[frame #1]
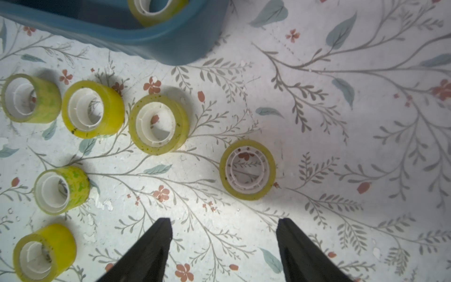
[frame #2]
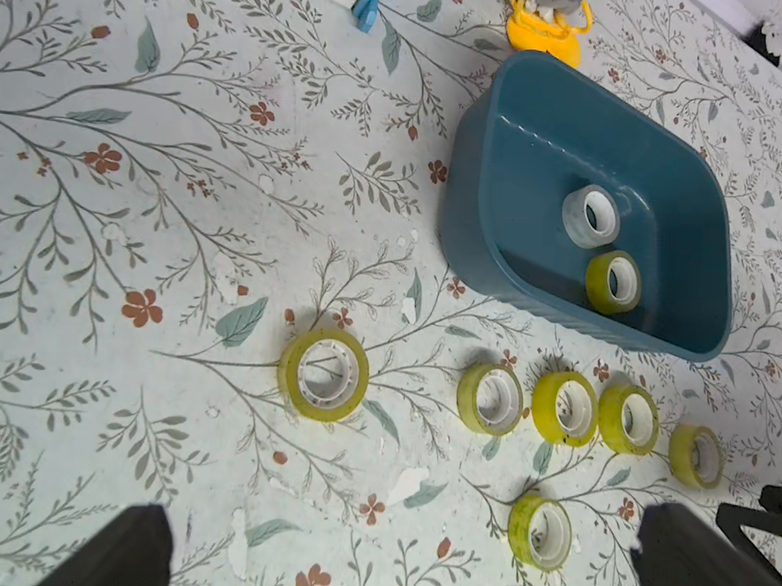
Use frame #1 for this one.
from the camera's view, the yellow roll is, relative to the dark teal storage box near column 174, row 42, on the left.
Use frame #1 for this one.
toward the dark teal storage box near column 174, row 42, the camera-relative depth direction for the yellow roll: closer
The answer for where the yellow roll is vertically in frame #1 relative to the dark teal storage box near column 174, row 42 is down.
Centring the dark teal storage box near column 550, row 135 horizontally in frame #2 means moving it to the left.
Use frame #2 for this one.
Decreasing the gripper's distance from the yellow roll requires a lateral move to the left.
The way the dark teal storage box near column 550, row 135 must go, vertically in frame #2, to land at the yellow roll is down.
